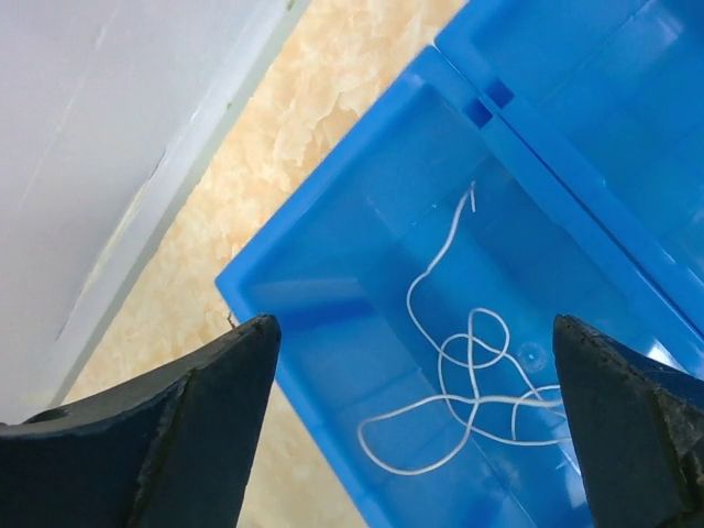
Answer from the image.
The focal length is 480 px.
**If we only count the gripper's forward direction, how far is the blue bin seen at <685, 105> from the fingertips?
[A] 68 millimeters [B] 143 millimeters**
[B]

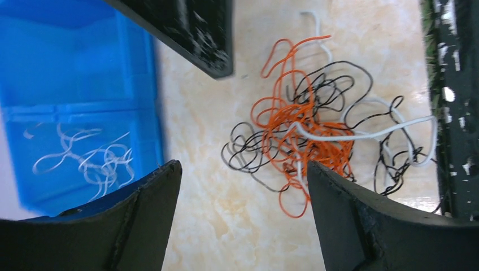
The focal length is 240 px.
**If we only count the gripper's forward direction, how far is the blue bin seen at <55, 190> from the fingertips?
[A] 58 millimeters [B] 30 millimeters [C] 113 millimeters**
[C]

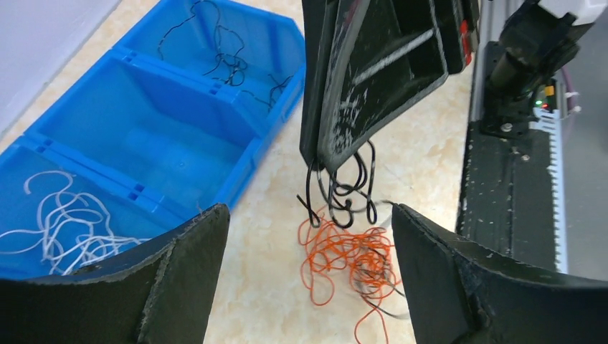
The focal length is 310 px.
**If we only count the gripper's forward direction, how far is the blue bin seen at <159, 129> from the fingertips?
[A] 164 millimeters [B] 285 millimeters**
[B]

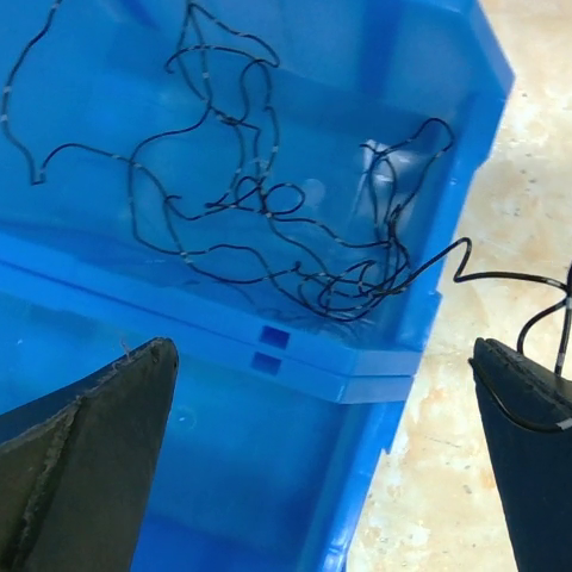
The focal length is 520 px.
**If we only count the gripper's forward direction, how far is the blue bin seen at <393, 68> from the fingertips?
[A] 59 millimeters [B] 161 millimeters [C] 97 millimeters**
[B]

